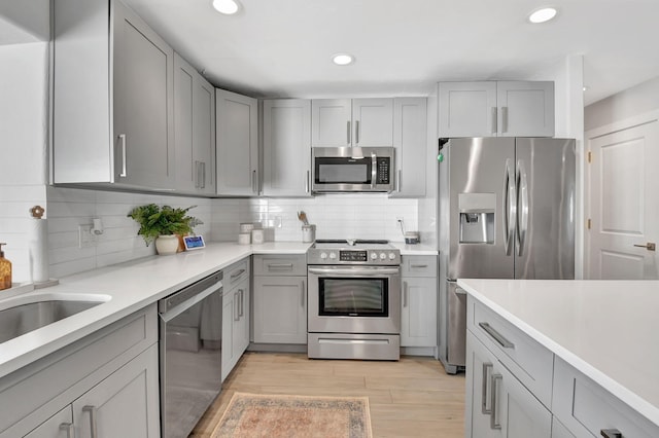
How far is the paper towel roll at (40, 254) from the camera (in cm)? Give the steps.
Opposite edges: (37, 218), (40, 282)
Actual size ≈ 29.1 cm
Size in pixels = sqrt((40 - 37)^2 + (282 - 218)^2) = 64 px
Focal length ≈ 340 px
Distance = focal length * actual size / size in pixels = 340 * 29.1 / 64 = 154.6 cm
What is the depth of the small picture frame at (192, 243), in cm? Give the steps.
Opposite edges: (183, 242), (204, 242)
Actual size ≈ 18.3 cm
Size in pixels = 204 - 183 = 21 px
Distance = focal length * actual size / size in pixels = 340 * 18.3 / 21 = 296.3 cm
